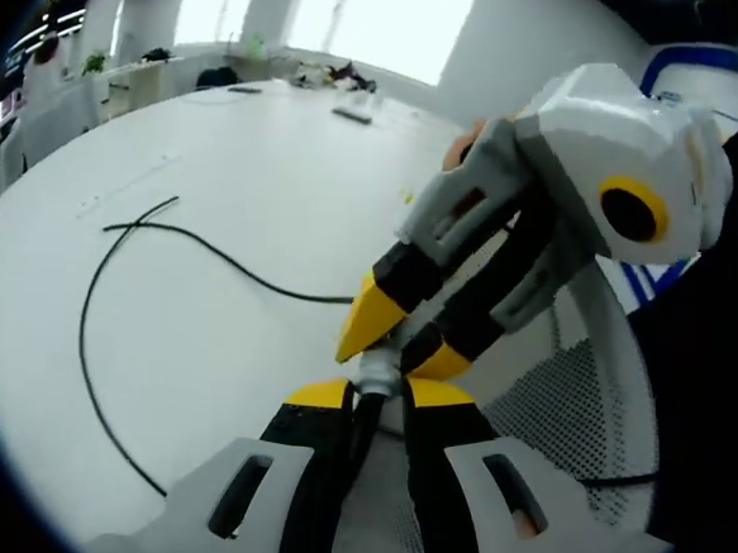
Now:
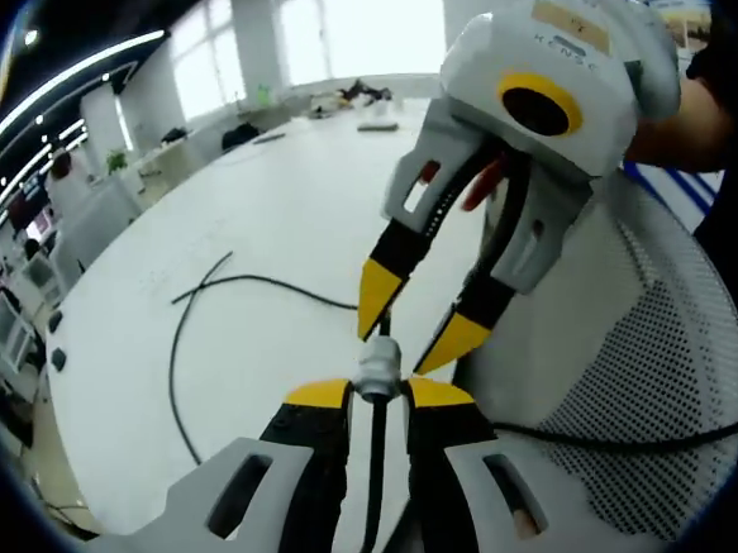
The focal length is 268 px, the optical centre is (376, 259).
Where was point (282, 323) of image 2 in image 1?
[209, 287]
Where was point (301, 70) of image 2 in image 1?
[302, 35]
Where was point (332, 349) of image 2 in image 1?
[254, 328]
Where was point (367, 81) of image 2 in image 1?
[359, 68]
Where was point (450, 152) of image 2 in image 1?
moved
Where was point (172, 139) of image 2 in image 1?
[153, 59]
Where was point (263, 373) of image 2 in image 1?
[181, 336]
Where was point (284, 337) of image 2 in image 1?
[208, 302]
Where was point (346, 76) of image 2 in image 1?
[340, 56]
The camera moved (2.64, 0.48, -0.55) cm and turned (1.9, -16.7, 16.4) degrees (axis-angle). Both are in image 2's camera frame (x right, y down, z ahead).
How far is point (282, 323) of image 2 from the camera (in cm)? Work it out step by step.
Match in image 1: (209, 287)
Lens distortion: too large to triangulate
Estimated depth ~ 34.2 cm
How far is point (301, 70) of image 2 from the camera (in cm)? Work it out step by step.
Match in image 1: (302, 35)
Lens distortion: too large to triangulate
Estimated depth ~ 207.5 cm
